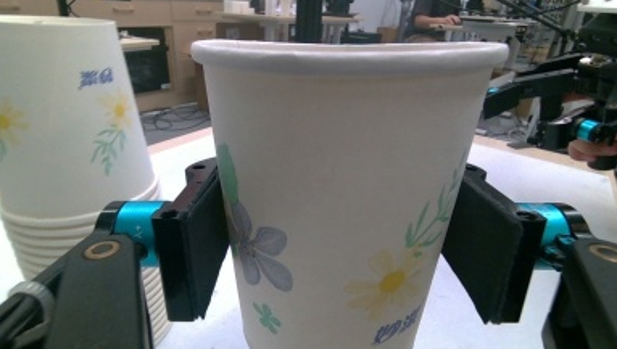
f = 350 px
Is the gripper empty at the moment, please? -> No, it isn't.
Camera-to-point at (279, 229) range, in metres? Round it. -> 0.07 meters
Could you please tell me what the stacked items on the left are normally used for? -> Holding drinks
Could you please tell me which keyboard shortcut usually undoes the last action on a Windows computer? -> Ctrl+Z
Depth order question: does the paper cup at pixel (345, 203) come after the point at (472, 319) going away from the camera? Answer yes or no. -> No
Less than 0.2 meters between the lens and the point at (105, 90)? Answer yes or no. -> Yes
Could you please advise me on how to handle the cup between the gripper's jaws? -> Grip it gently so that its thin sides don't get crushed.
